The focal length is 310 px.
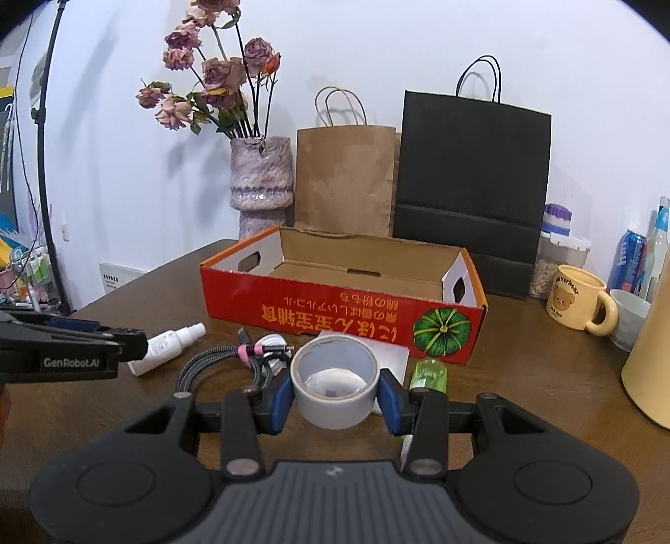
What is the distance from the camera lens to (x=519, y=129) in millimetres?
377

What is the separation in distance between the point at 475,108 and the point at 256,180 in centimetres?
41.6

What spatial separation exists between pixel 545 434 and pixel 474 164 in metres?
0.48

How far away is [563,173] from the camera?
0.46 meters

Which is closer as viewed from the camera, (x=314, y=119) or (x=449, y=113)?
(x=449, y=113)

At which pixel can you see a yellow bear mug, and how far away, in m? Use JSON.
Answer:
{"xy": [576, 301], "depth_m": 0.373}

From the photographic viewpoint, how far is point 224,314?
0.38m

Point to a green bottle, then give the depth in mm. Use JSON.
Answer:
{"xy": [429, 373], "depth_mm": 253}

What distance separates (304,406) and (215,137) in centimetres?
77.5

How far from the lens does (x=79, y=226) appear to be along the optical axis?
3.353 feet

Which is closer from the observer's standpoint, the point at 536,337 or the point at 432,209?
the point at 536,337

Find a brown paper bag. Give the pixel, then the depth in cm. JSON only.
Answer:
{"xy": [346, 180], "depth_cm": 55.4}

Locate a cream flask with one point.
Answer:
[651, 368]

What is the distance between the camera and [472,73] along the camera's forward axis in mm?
440

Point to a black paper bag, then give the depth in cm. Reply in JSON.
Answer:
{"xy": [473, 184], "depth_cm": 44.4}

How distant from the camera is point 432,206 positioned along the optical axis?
48.1 centimetres

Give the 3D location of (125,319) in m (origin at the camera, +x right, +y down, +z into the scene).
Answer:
(-0.300, 0.025, 0.370)

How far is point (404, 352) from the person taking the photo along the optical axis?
26.7 centimetres

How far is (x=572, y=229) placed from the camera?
497mm

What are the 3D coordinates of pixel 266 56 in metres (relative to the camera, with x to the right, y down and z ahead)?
(-0.114, -0.403, 0.383)

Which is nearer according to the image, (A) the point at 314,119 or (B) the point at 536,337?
(B) the point at 536,337

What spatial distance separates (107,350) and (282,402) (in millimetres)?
102

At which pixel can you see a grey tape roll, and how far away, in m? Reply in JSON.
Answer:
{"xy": [335, 381], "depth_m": 0.151}
